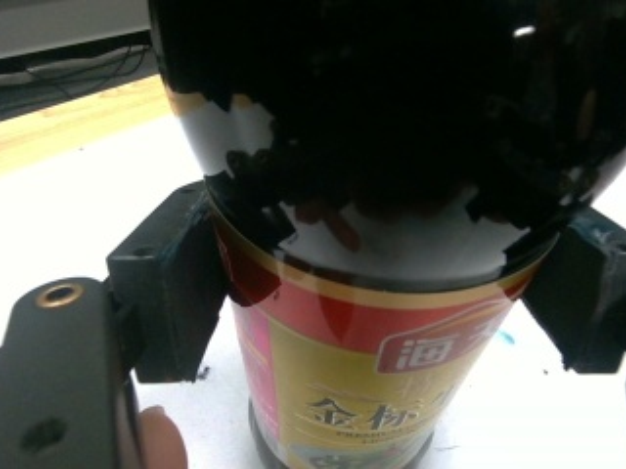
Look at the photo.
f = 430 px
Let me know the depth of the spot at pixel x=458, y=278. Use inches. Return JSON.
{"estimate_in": 2.7}
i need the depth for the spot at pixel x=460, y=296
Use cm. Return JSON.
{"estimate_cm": 7.3}
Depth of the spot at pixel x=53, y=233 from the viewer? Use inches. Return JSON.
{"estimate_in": 10.1}
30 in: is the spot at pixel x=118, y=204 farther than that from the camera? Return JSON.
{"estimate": false}
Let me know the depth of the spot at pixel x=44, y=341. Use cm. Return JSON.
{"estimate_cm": 6.6}
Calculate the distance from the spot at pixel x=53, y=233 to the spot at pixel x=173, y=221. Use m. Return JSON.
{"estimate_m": 0.208}
